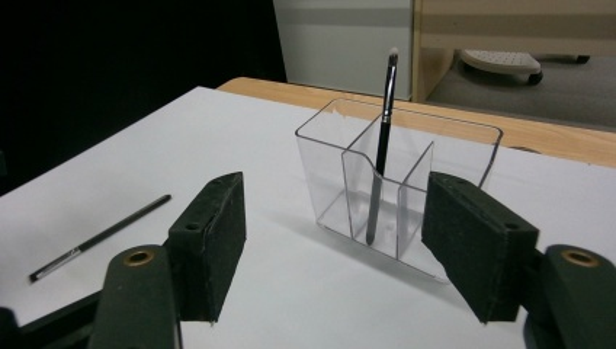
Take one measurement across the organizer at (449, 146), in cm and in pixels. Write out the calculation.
Physical size ≈ 11.2 cm
Edge pixels: (356, 240), (409, 112)
Size in the image = √((409 − 356)² + (240 − 112)²) = 139 px
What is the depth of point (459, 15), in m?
1.202
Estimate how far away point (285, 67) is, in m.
1.785
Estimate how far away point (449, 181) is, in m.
0.094
